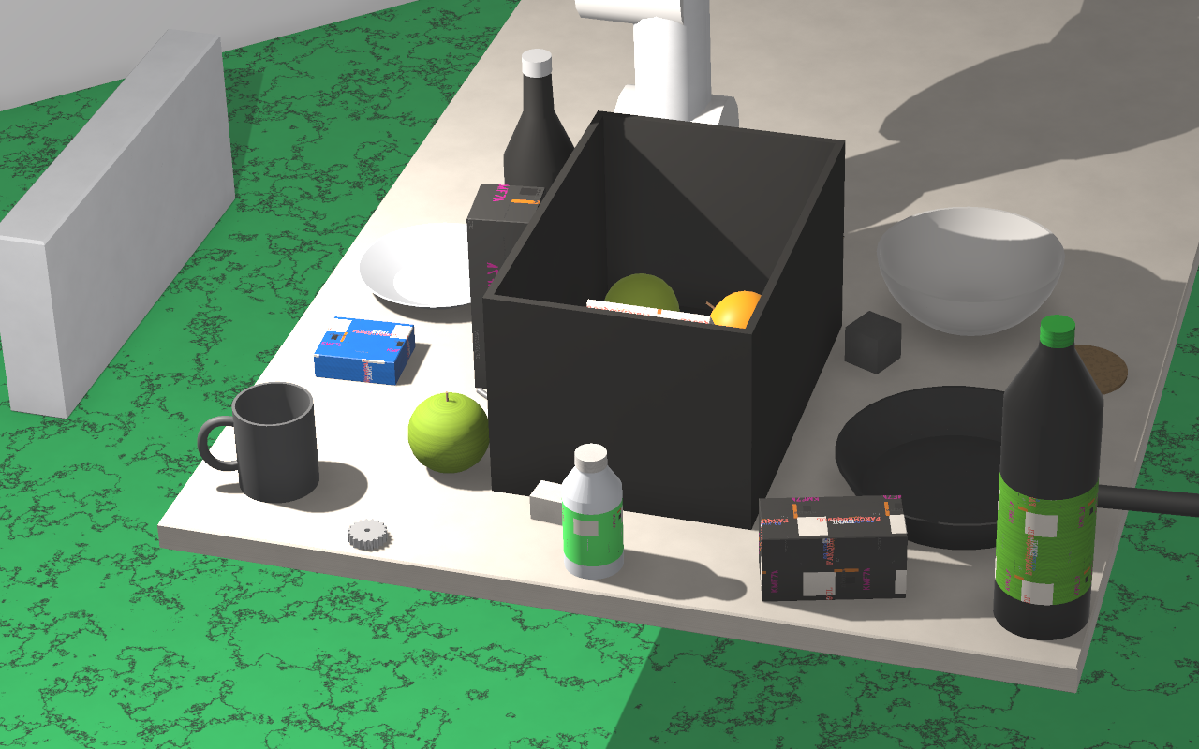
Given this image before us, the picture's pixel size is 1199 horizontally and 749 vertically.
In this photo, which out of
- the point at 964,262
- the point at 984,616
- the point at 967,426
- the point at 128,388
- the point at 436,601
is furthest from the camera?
the point at 128,388

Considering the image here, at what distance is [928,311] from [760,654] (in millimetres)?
974

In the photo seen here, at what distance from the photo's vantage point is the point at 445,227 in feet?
12.144

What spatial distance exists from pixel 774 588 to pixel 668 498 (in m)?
0.168

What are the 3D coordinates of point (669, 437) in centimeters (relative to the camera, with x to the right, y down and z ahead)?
(6.6, 6.0, 322.0)

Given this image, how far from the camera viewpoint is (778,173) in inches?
136.59

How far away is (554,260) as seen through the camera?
11.113 feet

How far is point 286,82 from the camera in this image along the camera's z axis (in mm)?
5690

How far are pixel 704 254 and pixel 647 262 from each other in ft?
0.213

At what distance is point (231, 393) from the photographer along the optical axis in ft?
16.044

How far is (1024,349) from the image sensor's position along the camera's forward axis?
3508mm

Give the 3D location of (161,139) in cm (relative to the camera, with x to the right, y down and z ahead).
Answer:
(-64.6, -34.6, 503.6)

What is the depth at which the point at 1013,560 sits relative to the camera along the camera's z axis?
3.062 metres

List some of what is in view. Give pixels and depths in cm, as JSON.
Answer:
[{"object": "pan", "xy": [953, 465], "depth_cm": 332.6}, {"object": "box", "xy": [364, 350], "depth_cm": 348.3}]

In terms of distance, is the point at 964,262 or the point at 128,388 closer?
the point at 964,262

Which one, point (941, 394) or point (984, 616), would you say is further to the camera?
point (941, 394)

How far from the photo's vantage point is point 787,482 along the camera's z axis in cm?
331.5

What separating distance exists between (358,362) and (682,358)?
0.444 meters
